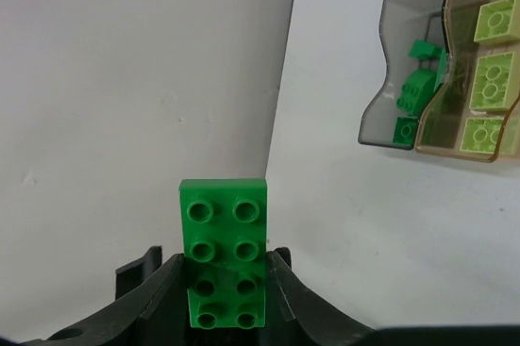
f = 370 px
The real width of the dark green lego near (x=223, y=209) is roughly 3.0cm.
